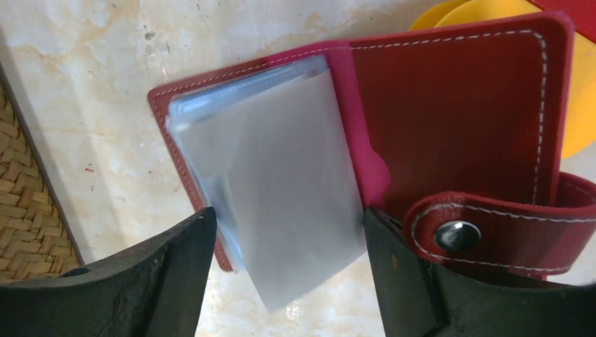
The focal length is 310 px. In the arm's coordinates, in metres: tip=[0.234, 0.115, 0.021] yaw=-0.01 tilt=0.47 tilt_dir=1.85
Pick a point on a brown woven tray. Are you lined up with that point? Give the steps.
Brown woven tray: pixel (38, 254)
Going straight down, the gripper lands at: (290, 212)
Offset right in the picture ≈ -0.138 m
Offset up in the picture ≈ -0.030 m
Picture right, in the arm's axes = (cos(yaw), sin(yaw)) = (cos(-0.01), sin(-0.01)) = (1.000, -0.010)
Picture up, in the arm's axes = (-sin(yaw), cos(yaw)) = (0.010, 1.000)
Move = offset right × picture right + offset up × picture up = -0.138 × (1.000, -0.010) + (-0.030) × (0.010, 1.000) = (-0.138, -0.029) m
Target = tip + move = (0.234, 0.115) + (-0.138, -0.029) = (0.096, 0.086) m
Distance to move = √((-0.138)² + (-0.029)²) = 0.141 m
Lined up (within 0.02 m)? 0.141 ≥ 0.02, so no
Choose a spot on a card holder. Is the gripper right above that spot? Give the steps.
Card holder: pixel (452, 91)
Going straight down, the gripper lands at: (290, 212)
Offset right in the picture ≈ 0.048 m
Offset up in the picture ≈ 0.067 m
Picture right, in the arm's axes = (cos(yaw), sin(yaw)) = (cos(-0.01), sin(-0.01)) = (1.000, -0.010)
Picture up, in the arm's axes = (-sin(yaw), cos(yaw)) = (0.010, 1.000)
Move = offset right × picture right + offset up × picture up = 0.048 × (1.000, -0.010) + 0.067 × (0.010, 1.000) = (0.049, 0.067) m
Target = tip + move = (0.234, 0.115) + (0.049, 0.067) = (0.283, 0.182) m
Distance to move = √(0.049² + 0.067²) = 0.083 m
Lined up (within 0.02 m)? 0.083 ≥ 0.02, so no
